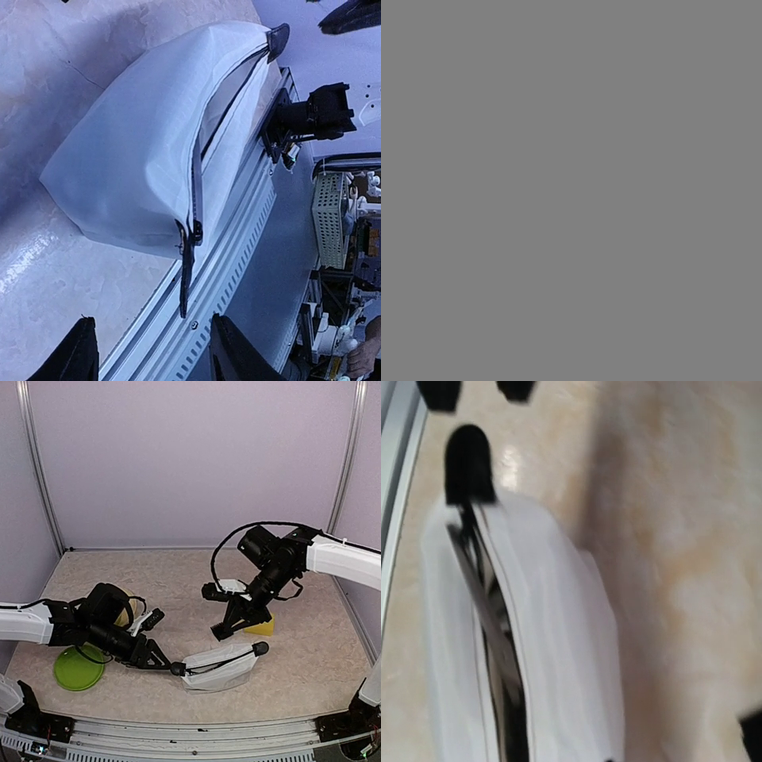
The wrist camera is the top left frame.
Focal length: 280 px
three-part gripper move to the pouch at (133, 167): left 0.008 m, then up 0.044 m, then forward 0.048 m
